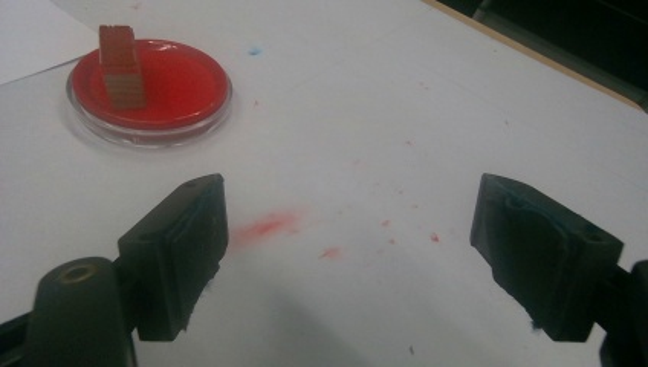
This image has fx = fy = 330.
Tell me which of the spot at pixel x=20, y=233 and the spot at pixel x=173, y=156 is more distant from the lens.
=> the spot at pixel x=173, y=156
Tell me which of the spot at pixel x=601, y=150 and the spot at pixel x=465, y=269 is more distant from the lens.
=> the spot at pixel x=601, y=150
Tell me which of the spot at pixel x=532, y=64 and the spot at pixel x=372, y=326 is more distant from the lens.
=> the spot at pixel x=532, y=64
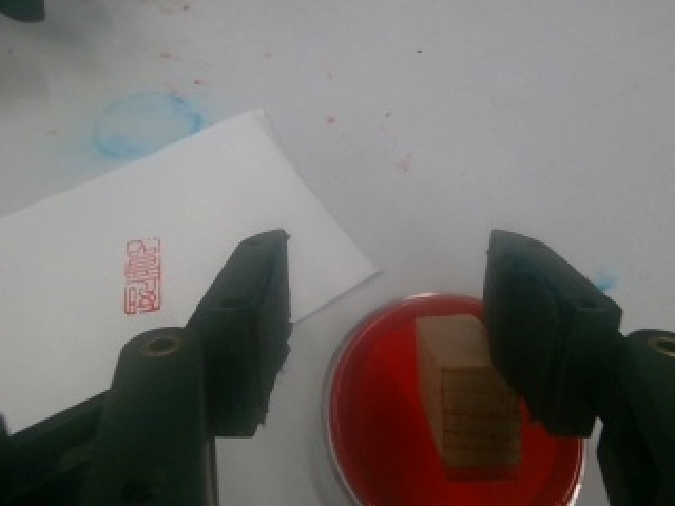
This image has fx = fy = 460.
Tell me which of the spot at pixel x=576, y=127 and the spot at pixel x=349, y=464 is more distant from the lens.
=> the spot at pixel x=576, y=127
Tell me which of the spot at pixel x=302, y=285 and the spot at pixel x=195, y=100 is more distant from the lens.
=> the spot at pixel x=195, y=100
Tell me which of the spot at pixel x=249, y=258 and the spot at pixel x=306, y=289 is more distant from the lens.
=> the spot at pixel x=306, y=289
